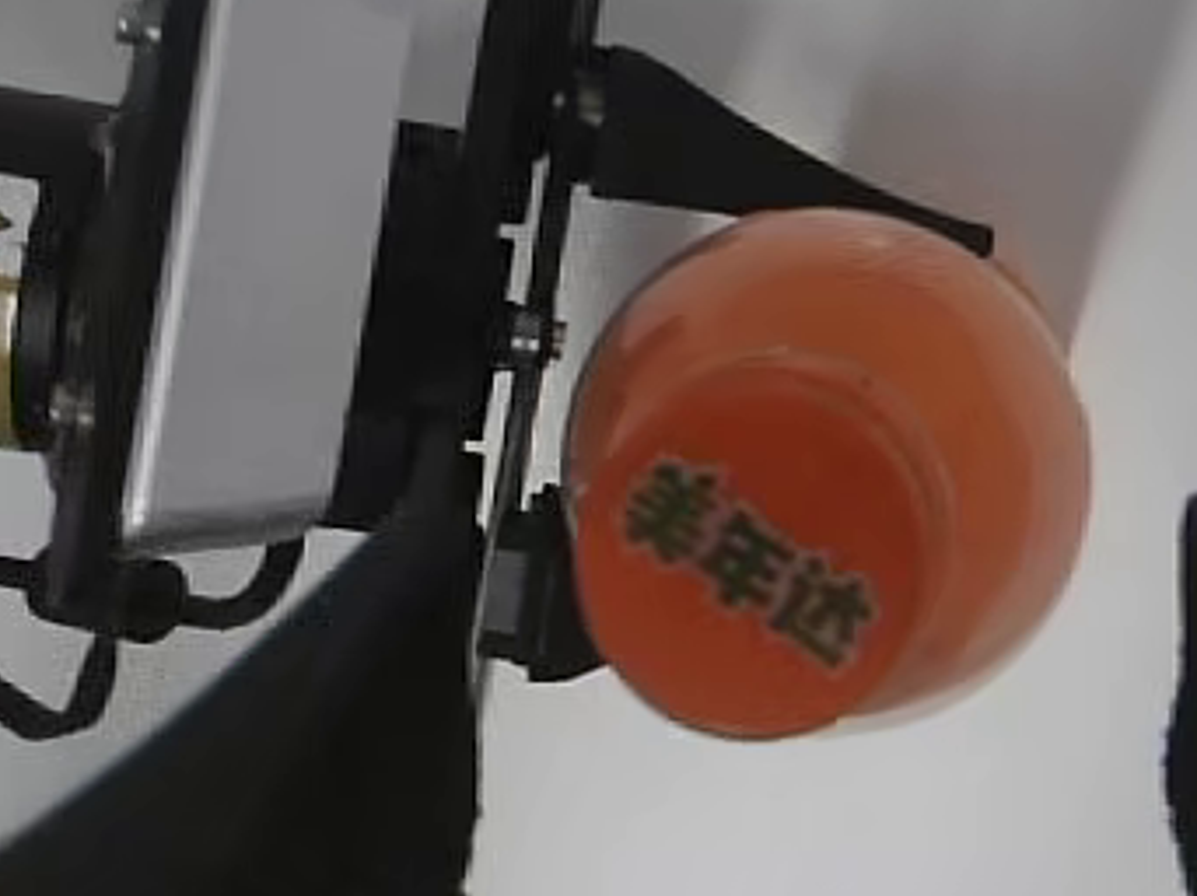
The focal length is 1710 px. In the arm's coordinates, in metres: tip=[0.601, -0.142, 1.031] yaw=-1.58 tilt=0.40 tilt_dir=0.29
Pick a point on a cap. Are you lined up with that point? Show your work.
Cap: pixel (740, 530)
Going straight down, the gripper lands at: (849, 592)
Error right in the picture ≈ -0.009 m
Error up in the picture ≈ 0.005 m
Picture right, in the arm's axes = (cos(yaw), sin(yaw)) = (cos(-1.58), sin(-1.58)) = (-0.009, -1.000)
Picture up, in the arm's axes = (-sin(yaw), cos(yaw)) = (1.000, -0.009)
Move = error right * picture right + error up * picture up = -0.009 * (-0.009, -1.000) + 0.005 * (1.000, -0.009) = (0.005, 0.009) m
Goal = tip + move = (0.601, -0.142) + (0.005, 0.009) = (0.606, -0.133) m
Length of the move = sqrt(0.005^2 + 0.009^2) = 0.010 m
Lined up (within 0.02 m)? 0.010 < 0.02, so yes
